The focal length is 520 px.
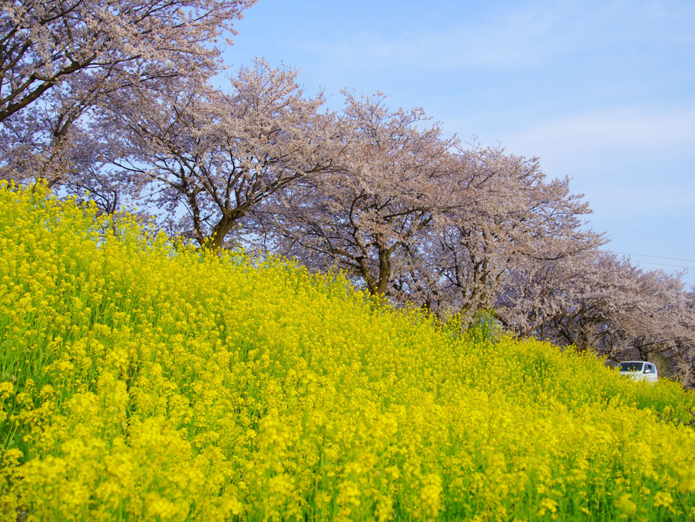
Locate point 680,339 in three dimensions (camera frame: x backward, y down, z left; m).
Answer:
(-34.74, 5.25, -22.31)

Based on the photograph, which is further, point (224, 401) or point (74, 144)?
point (74, 144)

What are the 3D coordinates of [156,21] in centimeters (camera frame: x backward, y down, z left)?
(-1469, -680, 545)

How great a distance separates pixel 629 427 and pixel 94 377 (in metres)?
5.84

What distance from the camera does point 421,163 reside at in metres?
20.5

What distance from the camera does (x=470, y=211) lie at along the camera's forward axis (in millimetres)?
19893

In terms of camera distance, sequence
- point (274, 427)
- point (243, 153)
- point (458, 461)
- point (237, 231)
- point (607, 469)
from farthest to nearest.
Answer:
point (237, 231), point (243, 153), point (607, 469), point (458, 461), point (274, 427)

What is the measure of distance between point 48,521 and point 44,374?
2608 millimetres

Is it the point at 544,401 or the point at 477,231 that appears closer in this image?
the point at 544,401

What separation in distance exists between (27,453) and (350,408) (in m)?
2.88

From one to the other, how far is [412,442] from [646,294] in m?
31.4

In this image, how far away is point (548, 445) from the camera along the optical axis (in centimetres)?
432

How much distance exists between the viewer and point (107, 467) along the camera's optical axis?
275cm

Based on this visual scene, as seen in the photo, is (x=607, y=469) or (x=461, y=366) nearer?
(x=607, y=469)

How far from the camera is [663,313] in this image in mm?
31011

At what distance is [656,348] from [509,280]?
16.9m

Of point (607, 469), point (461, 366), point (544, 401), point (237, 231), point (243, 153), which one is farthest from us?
point (237, 231)

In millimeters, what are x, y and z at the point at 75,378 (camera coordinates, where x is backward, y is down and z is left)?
(-5380, 1225, 2838)

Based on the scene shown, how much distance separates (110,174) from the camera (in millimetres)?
19294

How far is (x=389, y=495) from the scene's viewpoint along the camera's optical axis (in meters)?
3.45

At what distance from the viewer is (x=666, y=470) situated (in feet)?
14.3

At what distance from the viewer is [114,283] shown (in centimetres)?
783

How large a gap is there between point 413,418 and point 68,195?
1733 centimetres
